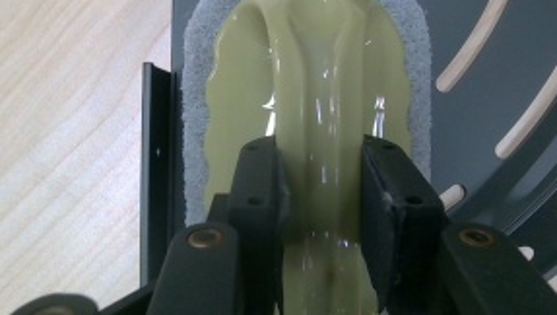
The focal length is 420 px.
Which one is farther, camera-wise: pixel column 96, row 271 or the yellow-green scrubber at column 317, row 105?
pixel column 96, row 271

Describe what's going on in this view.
The black gripper's fingers are on either side of the glossy yellow-green handle of a scrubber with a rough grey pad underneath. The scrubber is over a dark grey surface with curved slots on the right. Pale wood-grain tabletop shows on the left.

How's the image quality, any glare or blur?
It's bright enough to make things out but a bit soft and grainy, with small white glare spots on the shiny plastic.

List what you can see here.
A yellow-green scrubber with a grey pad, black gripper fingers, a dark grey slotted item and a light wood-grain surface.

